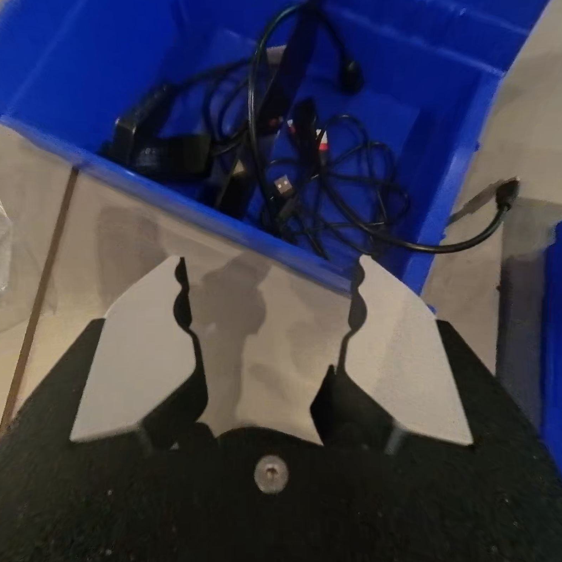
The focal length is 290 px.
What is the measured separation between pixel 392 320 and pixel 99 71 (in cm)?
27.3

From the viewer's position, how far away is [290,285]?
241 millimetres

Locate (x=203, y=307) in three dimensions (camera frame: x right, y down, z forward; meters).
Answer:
(-0.065, 0.022, 0.235)

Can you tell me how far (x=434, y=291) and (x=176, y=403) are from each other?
237 millimetres

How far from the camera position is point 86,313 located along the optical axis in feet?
0.75

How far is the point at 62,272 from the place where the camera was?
9.12 inches

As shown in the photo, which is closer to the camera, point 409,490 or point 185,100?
point 409,490

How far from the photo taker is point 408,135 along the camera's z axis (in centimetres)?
26.2

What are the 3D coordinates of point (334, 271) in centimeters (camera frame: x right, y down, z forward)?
(2.8, -0.5, 15.5)

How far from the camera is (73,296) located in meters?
0.23

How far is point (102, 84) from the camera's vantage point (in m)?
0.22

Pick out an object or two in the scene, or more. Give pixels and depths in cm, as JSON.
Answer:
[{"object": "blue bin", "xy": [82, 45], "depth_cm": 19.3}, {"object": "silver USB plug", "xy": [283, 186], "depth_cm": 23.9}]

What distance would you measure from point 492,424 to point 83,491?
0.08 m

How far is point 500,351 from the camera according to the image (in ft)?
0.80

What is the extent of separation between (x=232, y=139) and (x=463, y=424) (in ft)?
0.71

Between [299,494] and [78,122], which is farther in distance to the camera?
[78,122]

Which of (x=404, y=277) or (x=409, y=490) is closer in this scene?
(x=409, y=490)

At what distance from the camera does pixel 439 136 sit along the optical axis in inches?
9.48
